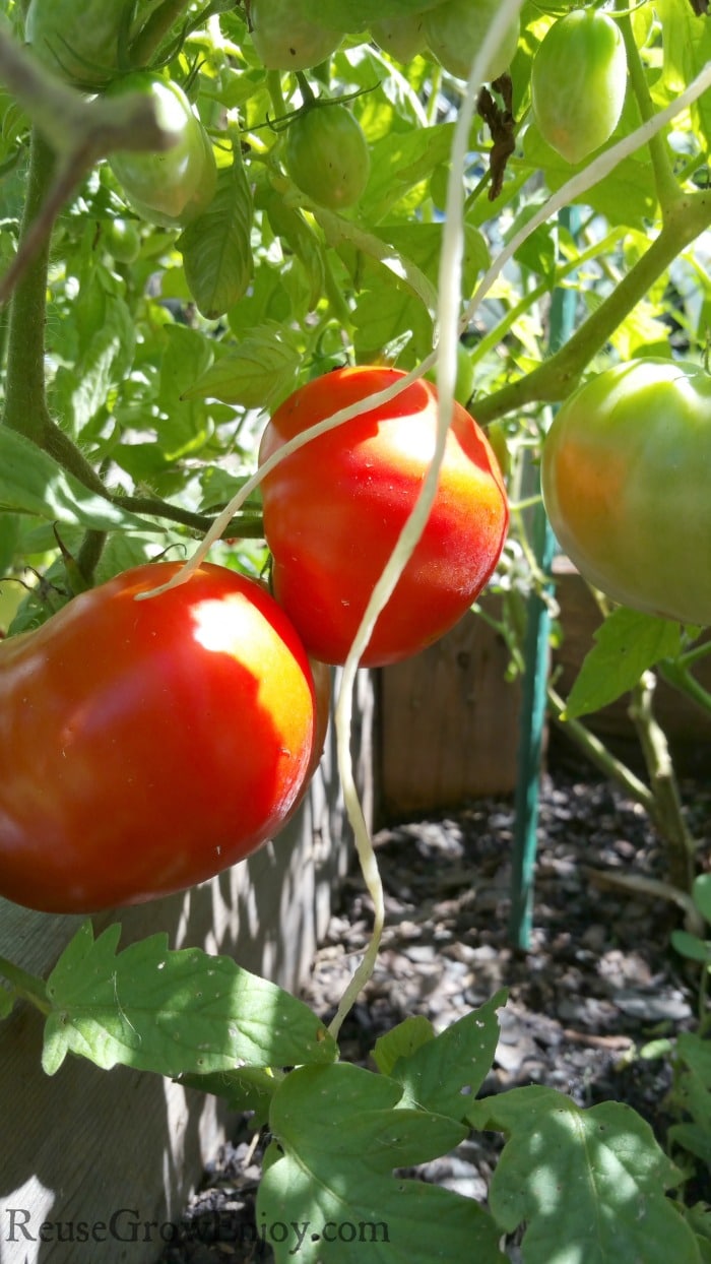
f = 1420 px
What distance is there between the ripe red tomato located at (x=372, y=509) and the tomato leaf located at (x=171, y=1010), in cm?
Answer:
~14.0 centimetres
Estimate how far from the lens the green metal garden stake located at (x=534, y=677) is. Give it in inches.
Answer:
~35.2 inches
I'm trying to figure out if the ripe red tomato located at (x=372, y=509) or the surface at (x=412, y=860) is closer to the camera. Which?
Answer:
The ripe red tomato located at (x=372, y=509)
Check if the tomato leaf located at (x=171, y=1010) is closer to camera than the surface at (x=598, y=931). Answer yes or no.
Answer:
Yes
